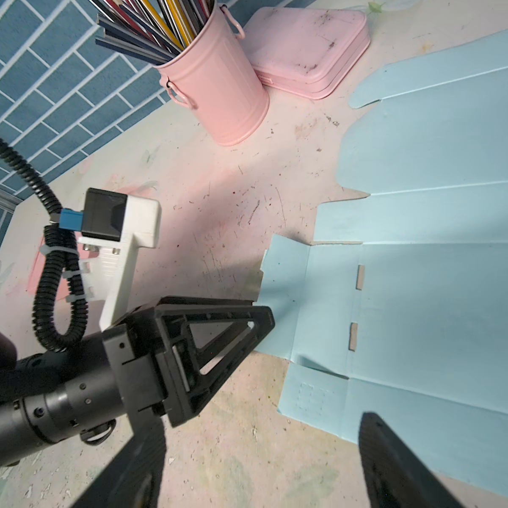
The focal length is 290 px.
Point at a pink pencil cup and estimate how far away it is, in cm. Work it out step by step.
Pixel: (209, 80)
Opposite edges: (190, 44), (263, 118)
Size in pixels = sqrt((263 - 190)^2 + (118 - 44)^2) = 104 px
Actual size: about 11.3 cm
Distance = focal length * actual size / size in pixels = 290 * 11.3 / 104 = 31.5 cm
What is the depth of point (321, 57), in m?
0.31
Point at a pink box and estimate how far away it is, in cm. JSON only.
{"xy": [302, 46], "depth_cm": 32.8}
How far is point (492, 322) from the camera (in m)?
0.18
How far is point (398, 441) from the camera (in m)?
0.08
